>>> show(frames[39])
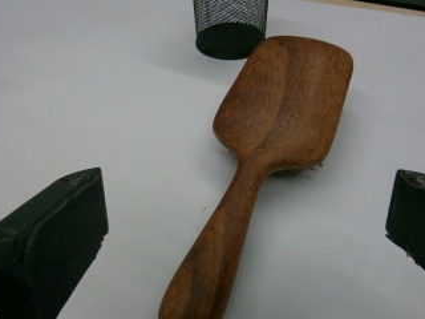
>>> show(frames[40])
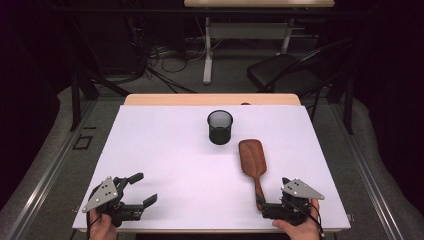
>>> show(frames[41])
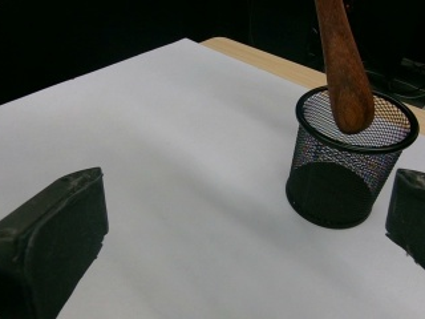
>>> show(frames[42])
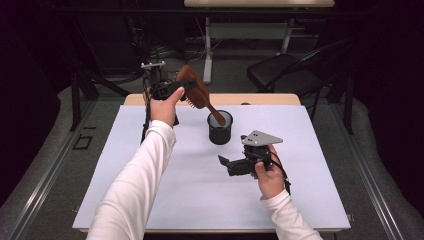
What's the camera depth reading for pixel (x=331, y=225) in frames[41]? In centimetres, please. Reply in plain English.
Looking through the camera, pixel (x=331, y=225) in frames[41] is about 25.6 cm away.
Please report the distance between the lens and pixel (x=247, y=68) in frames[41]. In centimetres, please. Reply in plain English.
The distance from the camera to pixel (x=247, y=68) in frames[41] is 49.3 cm.
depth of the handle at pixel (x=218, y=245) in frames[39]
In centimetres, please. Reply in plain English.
The estimated depth of the handle at pixel (x=218, y=245) in frames[39] from the camera is 14.7 cm.
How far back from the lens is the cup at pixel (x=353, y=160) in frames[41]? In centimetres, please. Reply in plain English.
Seen from the camera, the cup at pixel (x=353, y=160) in frames[41] lies at a depth of 20.2 cm.
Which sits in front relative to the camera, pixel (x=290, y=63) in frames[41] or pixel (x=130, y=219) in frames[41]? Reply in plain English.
Out of pixel (x=290, y=63) in frames[41] and pixel (x=130, y=219) in frames[41], closest to the camera is pixel (x=130, y=219) in frames[41].
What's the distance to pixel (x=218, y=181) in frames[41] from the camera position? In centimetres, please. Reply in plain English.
The distance from the camera to pixel (x=218, y=181) in frames[41] is 30.7 cm.
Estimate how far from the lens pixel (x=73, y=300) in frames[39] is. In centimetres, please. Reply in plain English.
From where the picture was taken, pixel (x=73, y=300) in frames[39] is about 15.7 cm away.
